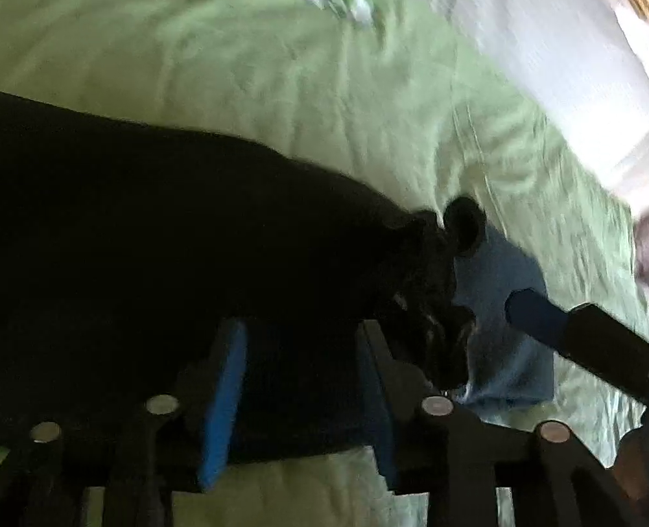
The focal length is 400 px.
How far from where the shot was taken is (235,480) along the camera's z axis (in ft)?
0.467

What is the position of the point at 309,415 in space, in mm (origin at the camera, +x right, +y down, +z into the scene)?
(-6, 63, 158)

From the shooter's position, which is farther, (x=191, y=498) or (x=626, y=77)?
(x=626, y=77)

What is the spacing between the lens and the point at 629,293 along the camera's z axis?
0.611m

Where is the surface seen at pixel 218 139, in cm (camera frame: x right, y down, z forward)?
(-5.2, -6.1, 18.6)

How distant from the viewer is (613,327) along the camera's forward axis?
114 mm

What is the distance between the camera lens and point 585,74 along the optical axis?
612 mm

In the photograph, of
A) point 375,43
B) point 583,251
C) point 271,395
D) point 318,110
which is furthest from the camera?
point 583,251

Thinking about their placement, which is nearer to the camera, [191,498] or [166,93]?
[191,498]

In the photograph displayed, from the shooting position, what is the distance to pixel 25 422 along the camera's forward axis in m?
0.093

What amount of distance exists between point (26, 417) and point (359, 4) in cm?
50.7

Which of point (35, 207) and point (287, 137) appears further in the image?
point (287, 137)

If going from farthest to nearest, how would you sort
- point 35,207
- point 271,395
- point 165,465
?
point 271,395 > point 35,207 > point 165,465

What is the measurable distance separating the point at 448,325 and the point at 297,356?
7.0cm

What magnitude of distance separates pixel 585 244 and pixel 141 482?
0.664m

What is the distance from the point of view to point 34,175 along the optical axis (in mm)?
120

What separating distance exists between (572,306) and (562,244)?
0.104 metres

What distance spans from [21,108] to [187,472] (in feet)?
0.514

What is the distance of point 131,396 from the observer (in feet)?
0.392

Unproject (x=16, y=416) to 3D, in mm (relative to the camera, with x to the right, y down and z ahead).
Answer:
(-95, 51, 91)

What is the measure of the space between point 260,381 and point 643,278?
6.748ft

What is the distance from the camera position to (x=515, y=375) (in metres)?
0.230

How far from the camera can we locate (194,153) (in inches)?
6.69
